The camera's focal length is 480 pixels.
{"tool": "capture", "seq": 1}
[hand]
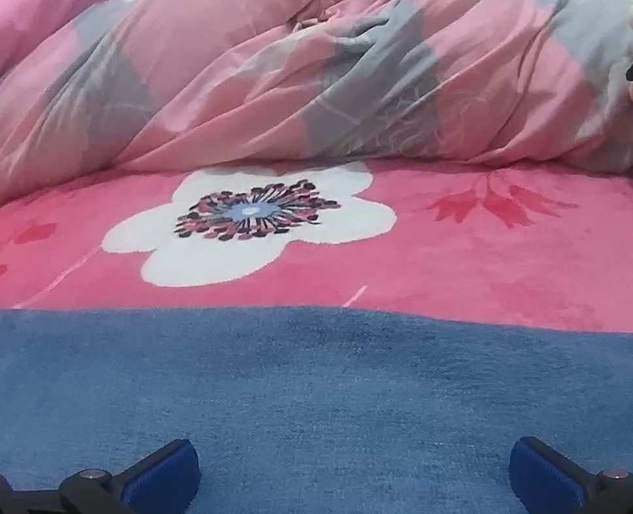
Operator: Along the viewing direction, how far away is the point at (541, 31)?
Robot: 17.9 inches
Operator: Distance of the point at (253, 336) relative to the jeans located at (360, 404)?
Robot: 2.2 inches
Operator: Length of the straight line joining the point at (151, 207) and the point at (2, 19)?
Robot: 14.9 inches
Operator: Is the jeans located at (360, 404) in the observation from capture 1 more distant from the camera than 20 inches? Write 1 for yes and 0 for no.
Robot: 0
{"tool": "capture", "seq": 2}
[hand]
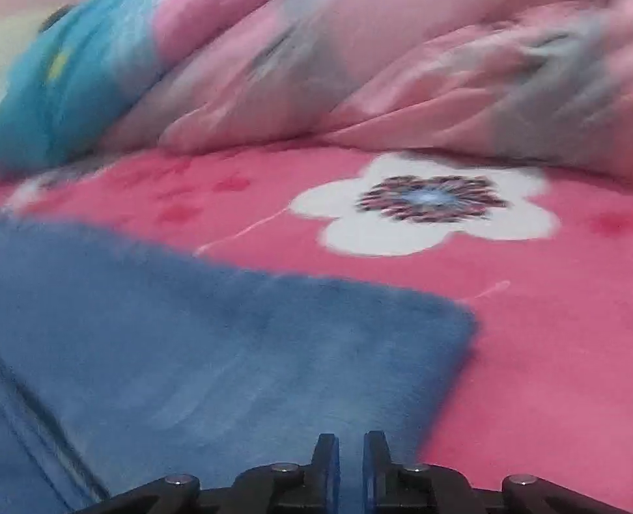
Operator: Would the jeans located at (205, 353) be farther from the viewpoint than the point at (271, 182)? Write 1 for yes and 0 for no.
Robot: 0
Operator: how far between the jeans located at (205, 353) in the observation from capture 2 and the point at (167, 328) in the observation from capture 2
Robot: 1.4 inches
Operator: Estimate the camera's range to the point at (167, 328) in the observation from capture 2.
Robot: 9.5 inches
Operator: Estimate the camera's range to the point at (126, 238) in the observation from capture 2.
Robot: 13.6 inches
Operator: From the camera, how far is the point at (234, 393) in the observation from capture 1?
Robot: 6.8 inches
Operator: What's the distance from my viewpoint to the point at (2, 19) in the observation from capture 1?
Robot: 19.0 inches
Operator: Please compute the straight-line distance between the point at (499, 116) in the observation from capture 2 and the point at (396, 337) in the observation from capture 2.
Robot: 13.5 inches
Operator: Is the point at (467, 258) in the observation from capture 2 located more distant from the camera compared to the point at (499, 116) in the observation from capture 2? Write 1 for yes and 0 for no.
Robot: 0
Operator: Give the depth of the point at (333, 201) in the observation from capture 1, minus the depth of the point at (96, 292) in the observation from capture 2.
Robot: 5.0 inches
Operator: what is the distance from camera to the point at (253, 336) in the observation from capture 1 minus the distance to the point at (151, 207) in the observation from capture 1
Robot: -9.6 inches
